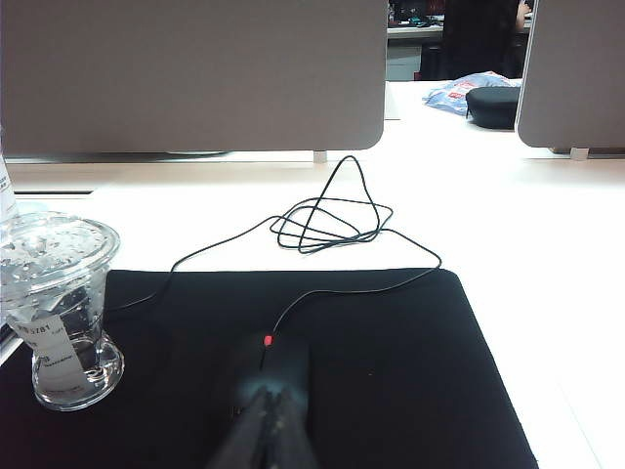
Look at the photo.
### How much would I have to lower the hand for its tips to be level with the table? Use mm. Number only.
160

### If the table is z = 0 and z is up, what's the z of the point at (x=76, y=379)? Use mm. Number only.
32

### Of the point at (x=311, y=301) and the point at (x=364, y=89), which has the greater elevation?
point at (x=364, y=89)

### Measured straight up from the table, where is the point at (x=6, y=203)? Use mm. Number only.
33

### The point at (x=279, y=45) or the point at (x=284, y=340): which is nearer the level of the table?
point at (x=284, y=340)

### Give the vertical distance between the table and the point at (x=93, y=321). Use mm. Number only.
65

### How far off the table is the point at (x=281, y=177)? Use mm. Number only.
0

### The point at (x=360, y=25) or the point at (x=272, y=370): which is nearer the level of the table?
point at (x=272, y=370)

